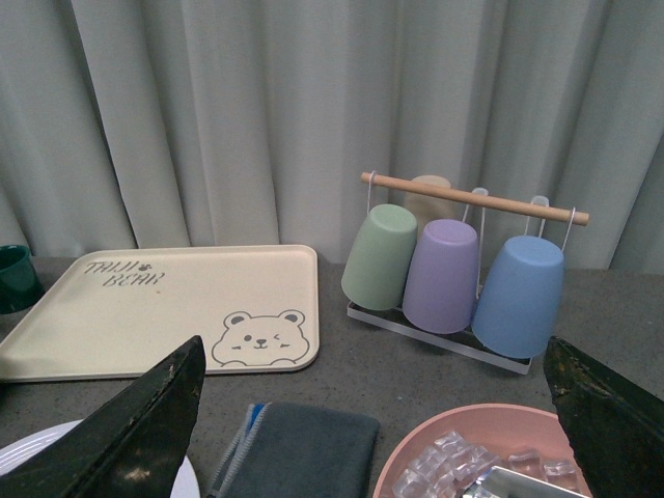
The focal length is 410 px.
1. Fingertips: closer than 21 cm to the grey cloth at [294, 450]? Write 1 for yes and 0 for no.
0
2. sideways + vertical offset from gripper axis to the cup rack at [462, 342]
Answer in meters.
right by 0.145 m; down by 0.267 m
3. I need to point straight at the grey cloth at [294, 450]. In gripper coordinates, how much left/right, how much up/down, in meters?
left by 0.042 m; down by 0.264 m
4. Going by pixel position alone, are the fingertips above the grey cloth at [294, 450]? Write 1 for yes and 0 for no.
1
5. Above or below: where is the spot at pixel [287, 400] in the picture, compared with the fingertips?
below
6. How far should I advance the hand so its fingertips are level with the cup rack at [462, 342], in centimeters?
29.6 cm
